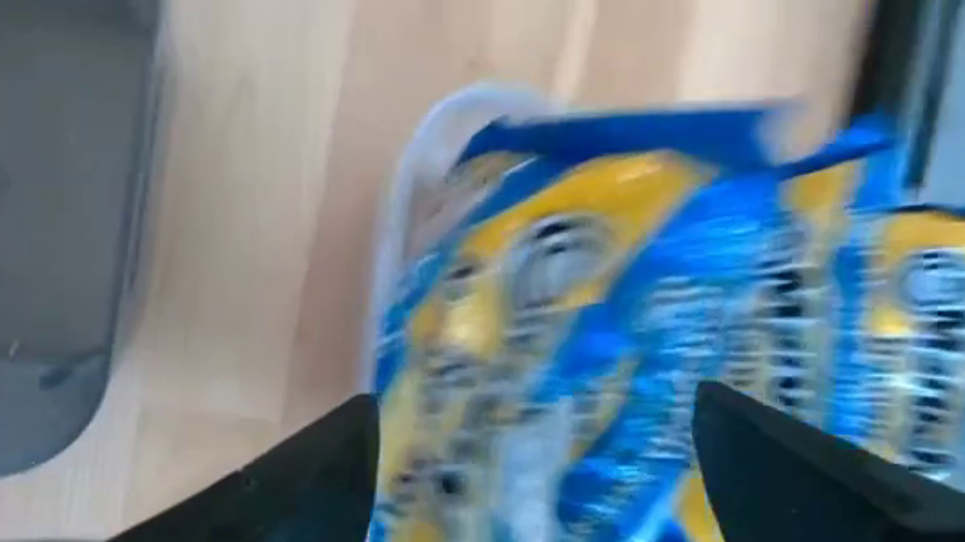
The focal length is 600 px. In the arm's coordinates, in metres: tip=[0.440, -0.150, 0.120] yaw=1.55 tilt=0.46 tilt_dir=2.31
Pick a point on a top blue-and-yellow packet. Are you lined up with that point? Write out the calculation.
Top blue-and-yellow packet: at (490, 417)
Where the gripper would land: (492, 411)
Offset right in the picture ≈ 0.000 m
Offset up in the picture ≈ -0.001 m
Picture right, in the arm's axes = (cos(yaw), sin(yaw)) = (cos(1.55), sin(1.55)) = (0.021, 1.000)
Picture up, in the arm's axes = (-sin(yaw), cos(yaw)) = (-1.000, 0.021)
Move = offset right × picture right + offset up × picture up = 0.000 × (0.021, 1.000) + (-0.001) × (-1.000, 0.021) = (0.001, 0.000) m
Goal = tip + move = (0.440, -0.150) + (0.001, 0.000) = (0.441, -0.150) m
Length of the move = √(0.001² + 0.000²) = 0.001 m
Lined up (within 0.02 m)? 0.001 < 0.02, so yes
